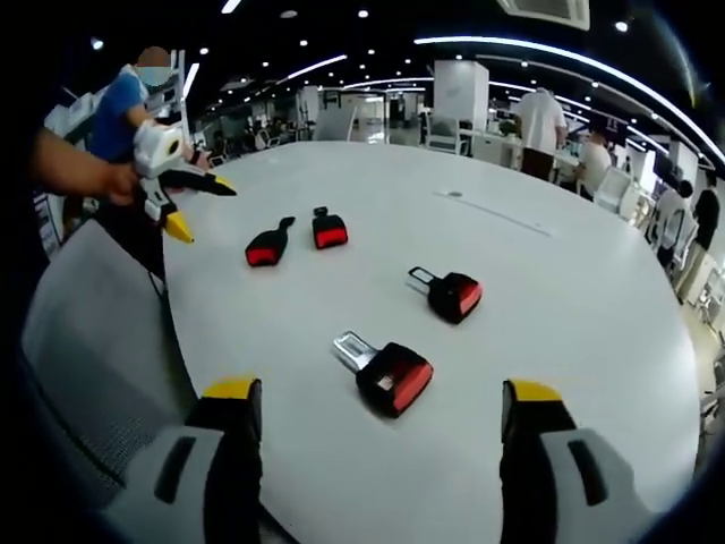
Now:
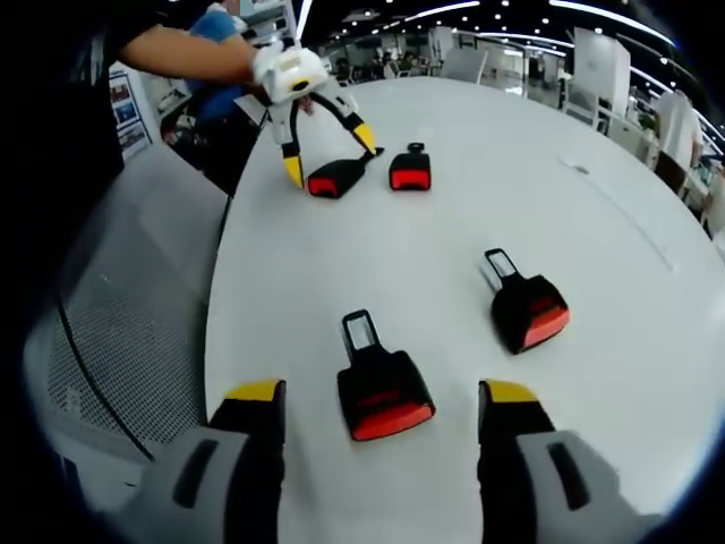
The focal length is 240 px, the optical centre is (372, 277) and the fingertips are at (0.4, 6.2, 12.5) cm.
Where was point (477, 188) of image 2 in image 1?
[382, 232]
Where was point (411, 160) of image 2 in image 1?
[326, 222]
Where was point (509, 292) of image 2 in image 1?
[436, 289]
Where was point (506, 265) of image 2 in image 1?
[426, 275]
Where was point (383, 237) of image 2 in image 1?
[328, 284]
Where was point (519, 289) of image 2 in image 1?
[442, 284]
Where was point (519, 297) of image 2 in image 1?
[444, 288]
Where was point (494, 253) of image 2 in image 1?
[415, 270]
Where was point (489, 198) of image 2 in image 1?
[394, 237]
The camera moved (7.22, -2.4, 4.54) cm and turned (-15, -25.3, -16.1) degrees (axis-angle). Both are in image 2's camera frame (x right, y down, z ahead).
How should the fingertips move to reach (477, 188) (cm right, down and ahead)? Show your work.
Match in image 1: (382, 232)
Lens distortion: too large to triangulate
Depth by eye ~ 26.2 cm
Right of the camera ~ 13.0 cm
Down from the camera ~ -11.0 cm
Offset = (right, down, depth) - fingertips = (13.0, -11.0, 26.2) - (0.4, 6.2, 12.5) = (12.6, -17.2, 13.7) cm
Between the fingers? no
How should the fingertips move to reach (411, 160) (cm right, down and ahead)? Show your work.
Match in image 1: (326, 222)
Lens distortion: too large to triangulate
Depth by eye ~ 26.8 cm
Right of the camera ~ 4.9 cm
Down from the camera ~ -14.4 cm
Offset = (right, down, depth) - fingertips = (4.9, -14.4, 26.8) - (0.4, 6.2, 12.5) = (4.5, -20.6, 14.3) cm
Between the fingers? no
